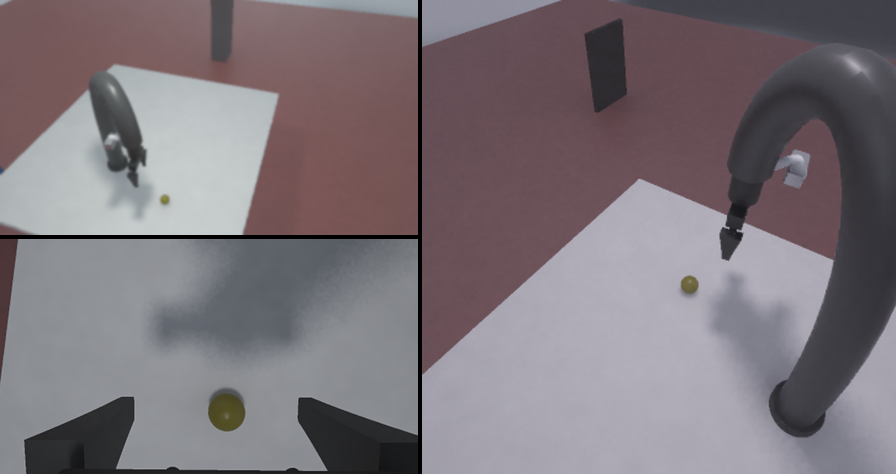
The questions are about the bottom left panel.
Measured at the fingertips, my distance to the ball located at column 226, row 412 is 15 centimetres.
